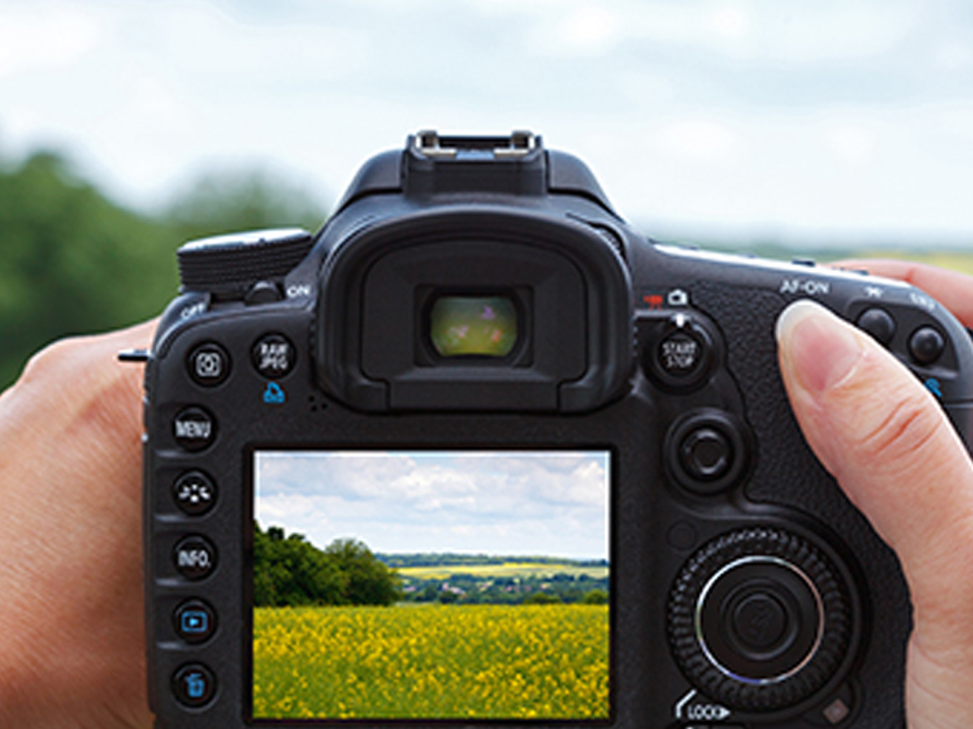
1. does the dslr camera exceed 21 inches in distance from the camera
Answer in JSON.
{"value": false}
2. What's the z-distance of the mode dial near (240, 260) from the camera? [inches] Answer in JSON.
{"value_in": 12}
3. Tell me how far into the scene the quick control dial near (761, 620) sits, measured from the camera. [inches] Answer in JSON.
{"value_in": 12}
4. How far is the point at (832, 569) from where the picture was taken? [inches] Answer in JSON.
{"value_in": 12}
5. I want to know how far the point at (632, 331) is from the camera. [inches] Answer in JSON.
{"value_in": 12}
